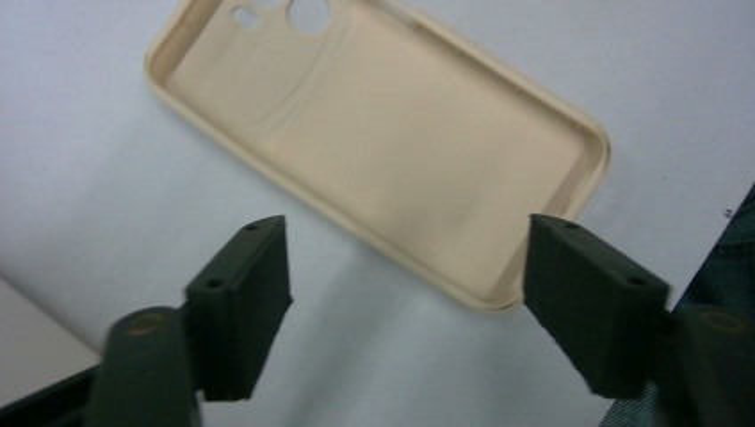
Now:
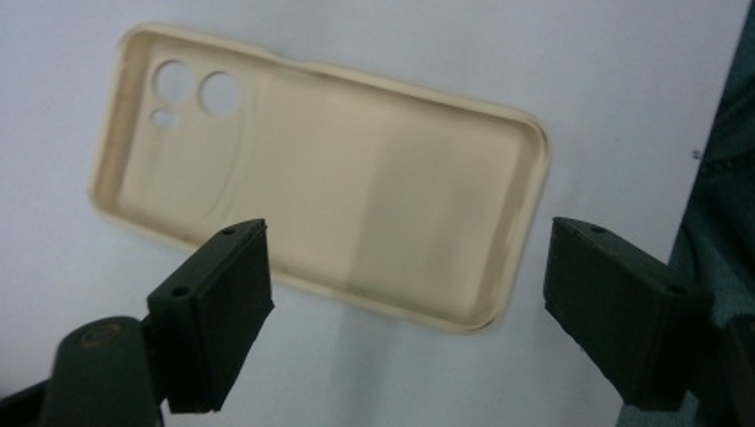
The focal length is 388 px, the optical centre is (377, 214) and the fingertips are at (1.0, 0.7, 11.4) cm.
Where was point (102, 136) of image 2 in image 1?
[179, 11]
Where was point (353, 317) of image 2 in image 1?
[367, 259]
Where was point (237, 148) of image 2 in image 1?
[309, 69]
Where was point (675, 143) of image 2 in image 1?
[713, 198]
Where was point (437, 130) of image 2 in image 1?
[507, 112]
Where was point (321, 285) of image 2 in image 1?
[344, 215]
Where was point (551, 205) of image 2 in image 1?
[589, 218]
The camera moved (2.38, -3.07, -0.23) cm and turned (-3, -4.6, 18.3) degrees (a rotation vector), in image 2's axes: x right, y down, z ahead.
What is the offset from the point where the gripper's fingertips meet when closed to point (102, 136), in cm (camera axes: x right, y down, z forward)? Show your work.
Match in image 1: (179, 11)
Lens distortion: small
With the camera's turn undone = (179, 11) rotated by (3, 4.6, -18.3) degrees = (157, 61)
Disparity in y = 61 − 136 = -75 px
Pixels from centre = 61 − 214 = -153 px
Depth = (focal length × move down − pixels from centre × move ahead) ÷ disparity = (388 × (-3.07) − (-153) × (-0.23)) ÷ (-75) = (-1191.16 − 35.19) ÷ (-75) = -1226.35 ÷ (-75) = 16.4 cm
Right of the camera ≈ -11.8 cm
Down from the camera ≈ -3.4 cm
From the fingertips = (right, down, depth) − fingertips = (-11.8, -3.4, 16.4) − (1.0, 0.7, 11.4) = (-12.8, -4.1, 5.0) cm
If I closed now, would that point be between the fingertips? no
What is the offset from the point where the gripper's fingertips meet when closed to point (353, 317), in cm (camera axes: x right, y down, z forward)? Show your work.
Match in image 1: (367, 259)
Lens distortion: small
With the camera's turn undone = (367, 259) rotated by (3, 4.6, -18.3) degrees = (409, 235)
Disparity in y = 235 − 317 = -82 px
Pixels from centre = 235 − 214 = 21 px
Depth = (focal length × move down − pixels from centre × move ahead) ÷ disparity = (388 × (-3.07) − 21 × (-0.23)) ÷ (-82) = (-1191.16 − (-4.83)) ÷ (-82) = -1186.33 ÷ (-82) = 14.5 cm
Right of the camera = (x − centre x) × depth ÷ focal length = (353 − 377) × 14.5 ÷ 388 = -0.9 cm
Down from the camera = (y − centre y) × depth ÷ focal length = (317 − 214) × 14.5 ÷ 388 = 3.8 cm
From the fingertips = (right, down, depth) − fingertips = (-0.9, 3.8, 14.5) − (1.0, 0.7, 11.4) = (-1.9, 3.1, 3.1) cm
If I closed now, would that point be between the fingertips? no
